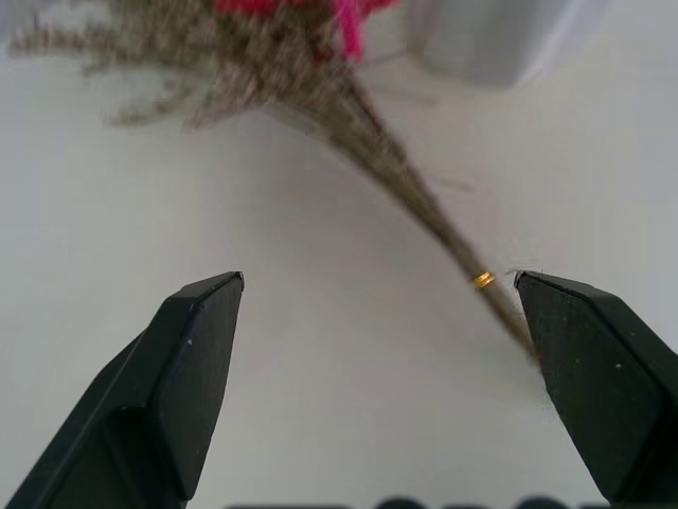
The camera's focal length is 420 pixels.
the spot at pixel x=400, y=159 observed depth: 0.18 m
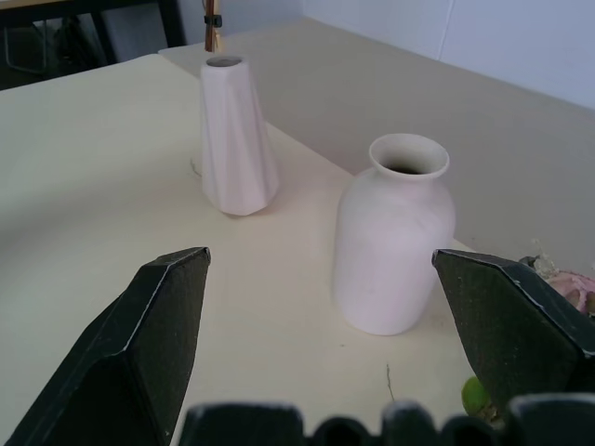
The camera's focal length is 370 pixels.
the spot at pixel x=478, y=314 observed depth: 0.08 m
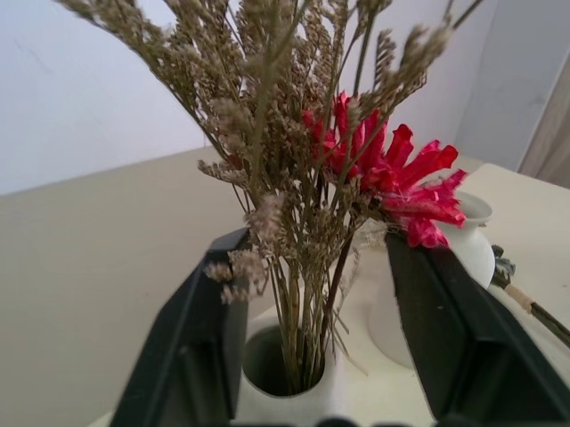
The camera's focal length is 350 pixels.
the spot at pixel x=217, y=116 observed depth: 0.09 m
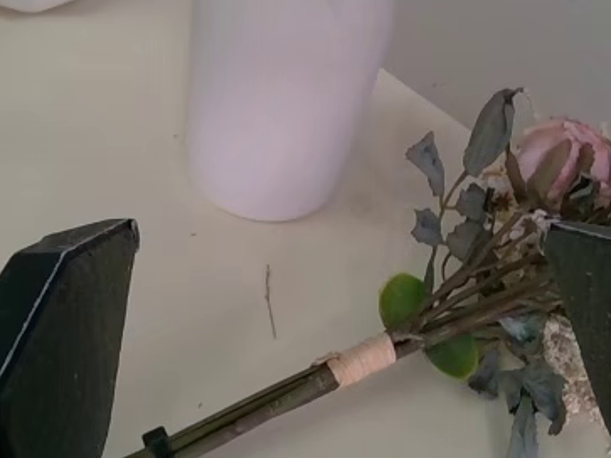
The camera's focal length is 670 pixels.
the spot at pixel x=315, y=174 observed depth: 0.28 m
